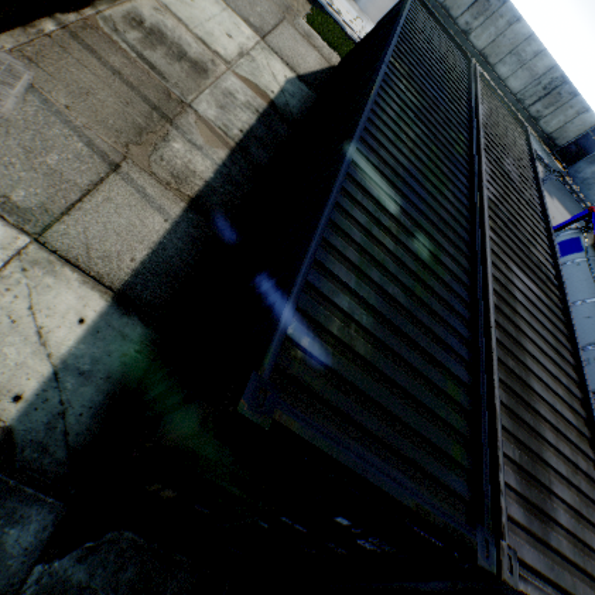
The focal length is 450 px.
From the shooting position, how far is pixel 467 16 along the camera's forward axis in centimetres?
2376

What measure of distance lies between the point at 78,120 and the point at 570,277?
41.8 feet

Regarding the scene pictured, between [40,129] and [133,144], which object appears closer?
[40,129]

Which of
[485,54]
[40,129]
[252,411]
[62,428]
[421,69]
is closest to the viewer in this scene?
[252,411]

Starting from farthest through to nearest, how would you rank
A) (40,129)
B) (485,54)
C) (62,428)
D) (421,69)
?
(485,54) > (421,69) > (40,129) > (62,428)

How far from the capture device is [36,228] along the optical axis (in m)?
5.65

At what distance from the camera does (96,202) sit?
20.5 ft

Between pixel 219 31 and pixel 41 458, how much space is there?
8893 millimetres

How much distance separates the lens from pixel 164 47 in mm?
8308

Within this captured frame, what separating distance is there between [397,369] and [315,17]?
12.9 meters

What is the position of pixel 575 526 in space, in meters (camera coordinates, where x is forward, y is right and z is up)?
(5.02, 3.04, -2.46)

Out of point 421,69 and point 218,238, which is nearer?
point 218,238

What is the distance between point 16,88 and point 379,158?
4986 mm

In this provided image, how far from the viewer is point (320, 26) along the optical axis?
43.1ft

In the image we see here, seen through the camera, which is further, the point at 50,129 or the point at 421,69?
the point at 421,69

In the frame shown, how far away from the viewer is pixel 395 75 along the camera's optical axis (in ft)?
24.2

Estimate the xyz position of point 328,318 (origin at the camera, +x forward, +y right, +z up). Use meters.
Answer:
(3.87, 0.28, -0.16)

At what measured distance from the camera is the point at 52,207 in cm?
587

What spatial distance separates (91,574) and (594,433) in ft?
20.4

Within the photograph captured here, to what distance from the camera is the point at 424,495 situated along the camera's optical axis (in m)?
3.76

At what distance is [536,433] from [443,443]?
193cm

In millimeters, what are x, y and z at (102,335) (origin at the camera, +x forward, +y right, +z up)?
(5677, -2268, -406)

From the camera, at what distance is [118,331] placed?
5807mm
